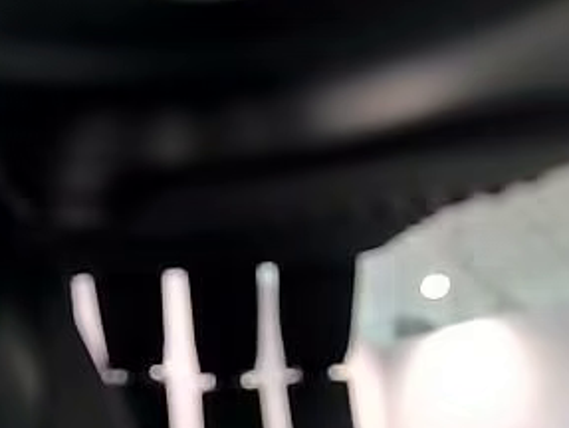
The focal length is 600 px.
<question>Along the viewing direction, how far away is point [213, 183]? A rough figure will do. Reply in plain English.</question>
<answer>The camera is 6 cm from point [213, 183].</answer>
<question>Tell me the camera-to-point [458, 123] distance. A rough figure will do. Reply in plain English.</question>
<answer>7 cm.</answer>
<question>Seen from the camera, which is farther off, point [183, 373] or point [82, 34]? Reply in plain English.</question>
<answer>Point [183, 373] is deeper.</answer>
